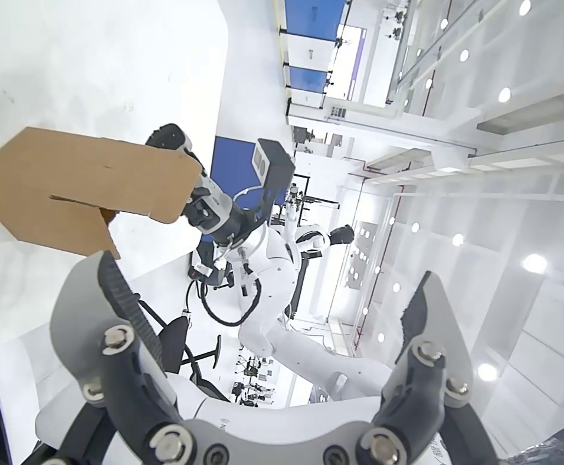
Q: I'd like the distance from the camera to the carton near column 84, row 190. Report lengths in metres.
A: Around 0.221 m.
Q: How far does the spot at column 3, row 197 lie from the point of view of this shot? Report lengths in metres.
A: Around 0.223 m.
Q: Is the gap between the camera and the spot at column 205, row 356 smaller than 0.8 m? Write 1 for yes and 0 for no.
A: 0
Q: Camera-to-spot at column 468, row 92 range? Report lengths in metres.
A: Around 5.405 m.
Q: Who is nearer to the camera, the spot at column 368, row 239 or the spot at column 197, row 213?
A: The spot at column 197, row 213.
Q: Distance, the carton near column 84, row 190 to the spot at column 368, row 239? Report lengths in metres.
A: Around 7.195 m.
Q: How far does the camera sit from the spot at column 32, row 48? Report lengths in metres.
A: Around 0.252 m.
